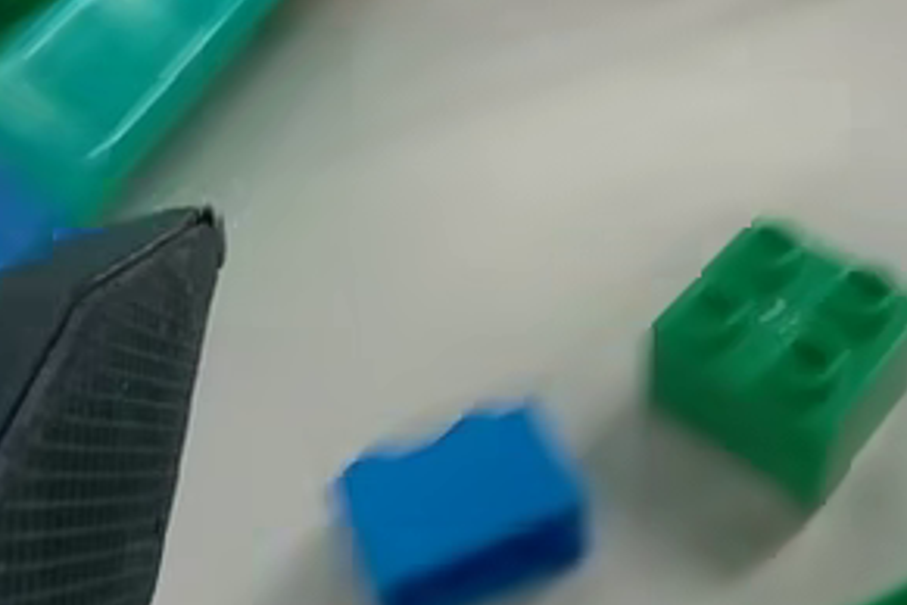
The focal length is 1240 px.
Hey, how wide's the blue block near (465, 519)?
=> 31mm
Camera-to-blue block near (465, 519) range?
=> 165mm
